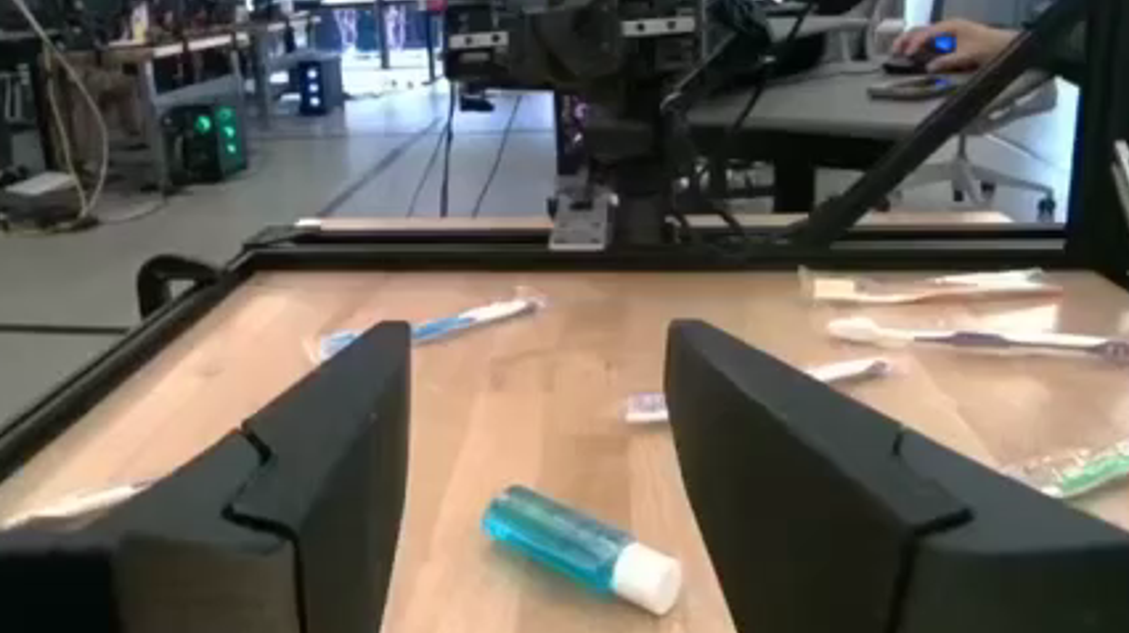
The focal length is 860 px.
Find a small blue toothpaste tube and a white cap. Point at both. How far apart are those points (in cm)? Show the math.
Small blue toothpaste tube: at (544, 531), depth ≈ 38.1 cm
White cap: at (645, 570), depth ≈ 34.8 cm
Gap in the image plane ≈ 3.8 cm
Depth gap = 38.1 - 34.8 = 3.3 cm
Distance = sqrt(gap in the image plane^2 + depth gap^2) = sqrt(3.8^2 + 3.3^2) = 5.0 cm
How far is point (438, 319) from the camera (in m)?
0.67
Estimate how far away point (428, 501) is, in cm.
43.7
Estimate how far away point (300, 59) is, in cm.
580.9
